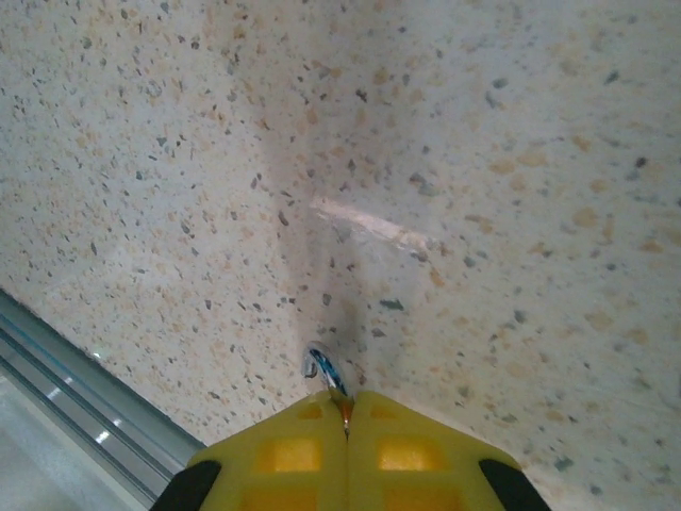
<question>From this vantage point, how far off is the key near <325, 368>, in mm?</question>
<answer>109 millimetres</answer>
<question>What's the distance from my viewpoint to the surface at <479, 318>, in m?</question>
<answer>0.085 metres</answer>
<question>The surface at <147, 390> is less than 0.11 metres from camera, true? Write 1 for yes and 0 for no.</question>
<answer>0</answer>
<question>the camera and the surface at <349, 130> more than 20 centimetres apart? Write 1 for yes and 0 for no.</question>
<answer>0</answer>
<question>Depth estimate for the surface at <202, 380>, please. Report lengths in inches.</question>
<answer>5.8 inches</answer>
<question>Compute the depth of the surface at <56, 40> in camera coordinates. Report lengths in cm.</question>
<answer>12.8 centimetres</answer>
